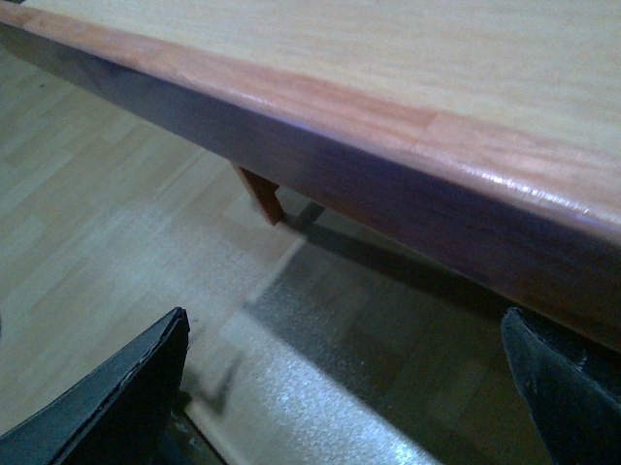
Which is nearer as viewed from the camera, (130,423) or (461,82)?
(130,423)

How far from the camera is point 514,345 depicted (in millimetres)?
96

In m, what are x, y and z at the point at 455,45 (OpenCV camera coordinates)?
(0.053, -0.070, 0.140)

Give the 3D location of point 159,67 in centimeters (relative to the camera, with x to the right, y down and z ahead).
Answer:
(-5.9, -6.6, 15.0)

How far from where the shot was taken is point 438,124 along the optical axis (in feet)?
0.310

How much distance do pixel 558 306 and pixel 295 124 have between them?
0.080 m

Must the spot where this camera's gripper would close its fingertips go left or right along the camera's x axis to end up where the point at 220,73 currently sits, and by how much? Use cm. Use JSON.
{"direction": "left", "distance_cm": 4.0}

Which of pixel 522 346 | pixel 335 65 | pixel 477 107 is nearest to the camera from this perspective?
pixel 522 346

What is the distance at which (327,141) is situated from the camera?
10.7cm

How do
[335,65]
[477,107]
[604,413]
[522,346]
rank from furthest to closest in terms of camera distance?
[335,65]
[477,107]
[522,346]
[604,413]

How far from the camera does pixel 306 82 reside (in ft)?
0.393

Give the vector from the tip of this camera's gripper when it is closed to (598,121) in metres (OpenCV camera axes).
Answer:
(0.070, -0.054, 0.003)

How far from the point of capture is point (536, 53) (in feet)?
0.411

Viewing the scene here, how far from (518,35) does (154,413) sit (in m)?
0.160

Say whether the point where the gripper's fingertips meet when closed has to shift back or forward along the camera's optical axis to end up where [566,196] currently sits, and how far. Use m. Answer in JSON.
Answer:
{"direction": "back", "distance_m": 0.026}

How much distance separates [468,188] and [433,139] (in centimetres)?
1.6

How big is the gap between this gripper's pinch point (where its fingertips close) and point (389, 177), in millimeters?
40

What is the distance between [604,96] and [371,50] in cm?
8.0

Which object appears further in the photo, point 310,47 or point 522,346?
point 310,47

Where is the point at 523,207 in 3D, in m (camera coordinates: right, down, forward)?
(0.043, -0.006, 0.078)

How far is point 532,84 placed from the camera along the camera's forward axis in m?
0.118

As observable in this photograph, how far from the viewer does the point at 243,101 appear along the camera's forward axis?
0.124 metres

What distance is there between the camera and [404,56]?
0.470ft

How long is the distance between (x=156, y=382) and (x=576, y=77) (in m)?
0.142

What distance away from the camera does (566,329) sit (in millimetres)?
87

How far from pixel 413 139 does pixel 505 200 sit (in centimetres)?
2.6

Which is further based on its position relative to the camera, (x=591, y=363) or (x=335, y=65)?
(x=335, y=65)
